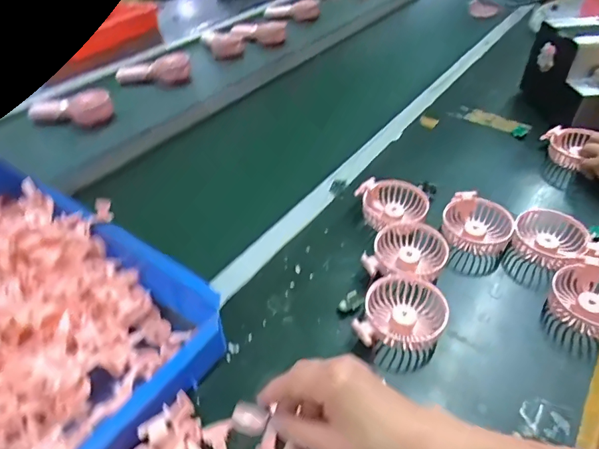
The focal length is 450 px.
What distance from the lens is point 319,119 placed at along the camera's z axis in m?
1.763

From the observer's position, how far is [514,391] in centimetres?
46.0

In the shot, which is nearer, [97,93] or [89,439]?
[89,439]

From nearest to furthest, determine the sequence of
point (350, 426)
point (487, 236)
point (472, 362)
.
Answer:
point (350, 426) < point (472, 362) < point (487, 236)

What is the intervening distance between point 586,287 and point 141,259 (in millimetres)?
530

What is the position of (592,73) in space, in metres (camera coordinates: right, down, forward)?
(0.494, -0.255, 0.763)

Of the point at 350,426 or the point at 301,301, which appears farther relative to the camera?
the point at 301,301

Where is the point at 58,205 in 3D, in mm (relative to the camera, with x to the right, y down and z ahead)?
(-326, -26, 611)

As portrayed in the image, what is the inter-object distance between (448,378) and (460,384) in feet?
0.041

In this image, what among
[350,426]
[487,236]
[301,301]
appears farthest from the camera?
[487,236]

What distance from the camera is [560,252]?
22.74 inches

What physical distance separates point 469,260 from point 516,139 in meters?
0.313

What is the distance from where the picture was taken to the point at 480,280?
580 mm

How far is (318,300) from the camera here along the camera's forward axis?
547 mm

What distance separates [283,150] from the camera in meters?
1.846

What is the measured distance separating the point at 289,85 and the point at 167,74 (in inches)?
29.08

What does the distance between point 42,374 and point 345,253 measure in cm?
37.1

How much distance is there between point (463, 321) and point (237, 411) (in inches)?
10.96

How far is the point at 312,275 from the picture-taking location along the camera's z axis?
1.881 feet

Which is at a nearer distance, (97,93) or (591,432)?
(591,432)

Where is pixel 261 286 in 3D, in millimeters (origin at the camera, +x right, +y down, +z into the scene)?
(-46, 76, 551)

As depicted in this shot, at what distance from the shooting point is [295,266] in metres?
0.583

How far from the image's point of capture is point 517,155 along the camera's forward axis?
2.467 feet
